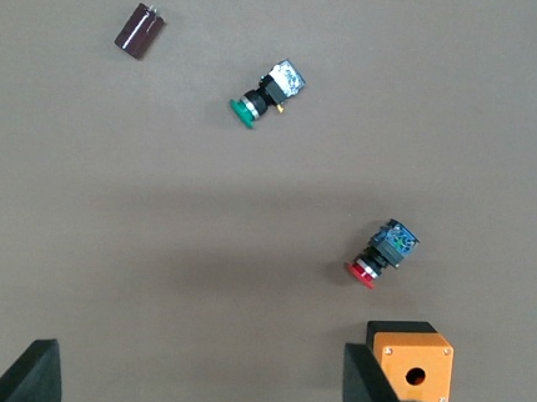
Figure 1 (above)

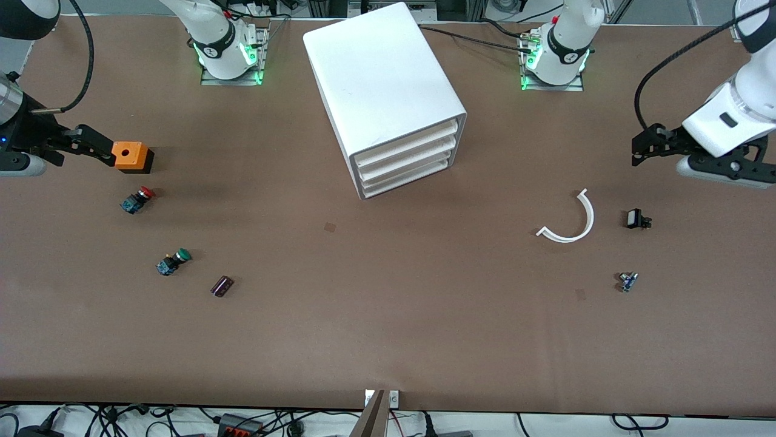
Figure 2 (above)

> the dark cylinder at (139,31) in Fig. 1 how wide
3.3 cm.
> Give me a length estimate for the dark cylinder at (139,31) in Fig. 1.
5.1 cm.
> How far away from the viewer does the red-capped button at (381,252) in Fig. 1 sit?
53.4 cm.
